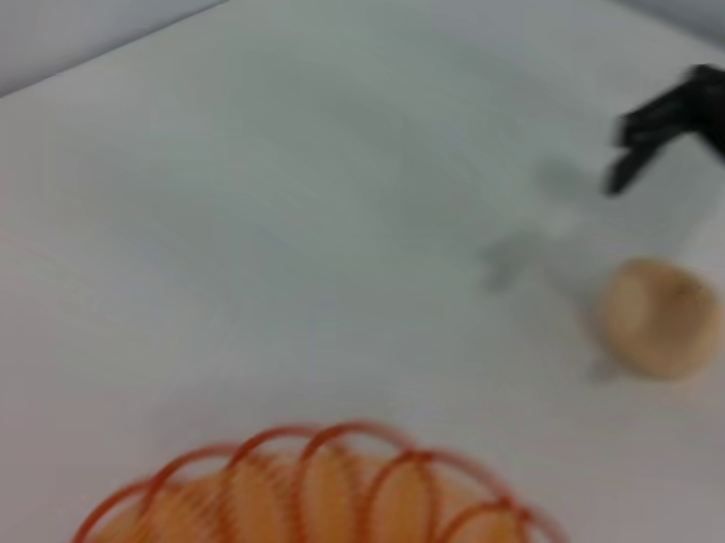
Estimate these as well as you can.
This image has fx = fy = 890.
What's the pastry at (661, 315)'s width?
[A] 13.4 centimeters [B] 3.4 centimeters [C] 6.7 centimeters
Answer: C
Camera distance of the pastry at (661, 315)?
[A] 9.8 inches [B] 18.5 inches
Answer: B
